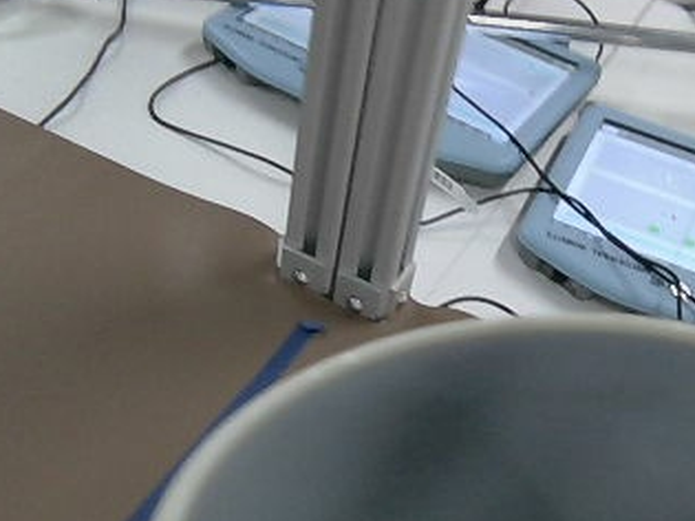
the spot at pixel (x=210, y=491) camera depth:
6in
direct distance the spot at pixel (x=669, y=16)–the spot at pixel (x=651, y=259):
18in
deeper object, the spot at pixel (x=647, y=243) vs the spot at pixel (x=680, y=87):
the spot at pixel (x=680, y=87)
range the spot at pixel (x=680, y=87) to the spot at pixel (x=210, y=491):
36in
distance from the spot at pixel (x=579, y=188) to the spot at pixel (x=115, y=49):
16in
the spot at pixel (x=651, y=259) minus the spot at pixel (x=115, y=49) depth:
-7in
